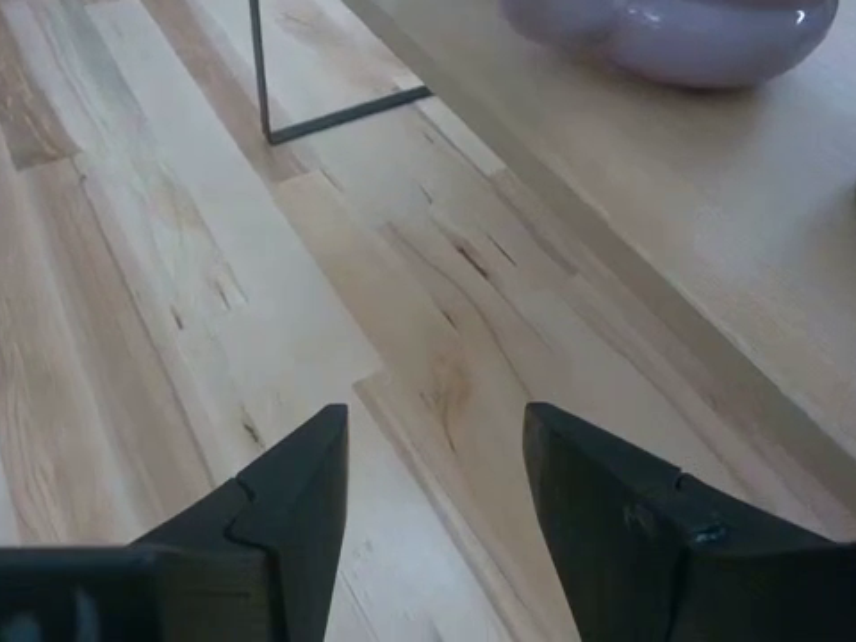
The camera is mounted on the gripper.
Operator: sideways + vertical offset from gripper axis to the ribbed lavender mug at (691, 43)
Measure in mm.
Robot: Right 81 mm, up 73 mm.
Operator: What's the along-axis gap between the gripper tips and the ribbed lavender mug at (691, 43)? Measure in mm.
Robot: Approximately 92 mm.
